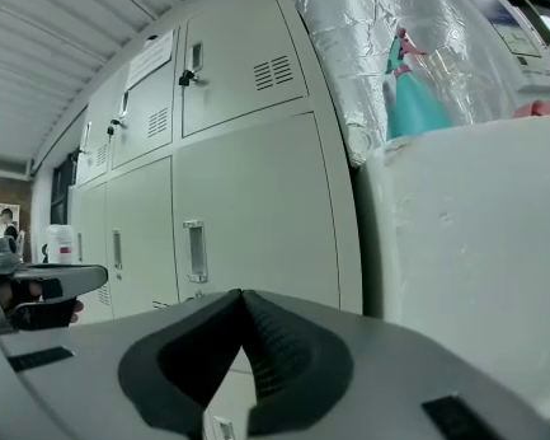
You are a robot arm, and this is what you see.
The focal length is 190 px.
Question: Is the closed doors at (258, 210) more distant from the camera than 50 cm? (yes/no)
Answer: No.

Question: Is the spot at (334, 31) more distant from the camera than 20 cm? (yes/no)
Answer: Yes.

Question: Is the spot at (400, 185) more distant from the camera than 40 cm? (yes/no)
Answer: No.

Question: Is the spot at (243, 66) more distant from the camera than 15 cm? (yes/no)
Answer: Yes.

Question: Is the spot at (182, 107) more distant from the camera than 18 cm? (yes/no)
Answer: Yes.

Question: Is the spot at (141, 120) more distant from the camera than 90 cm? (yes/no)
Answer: No.

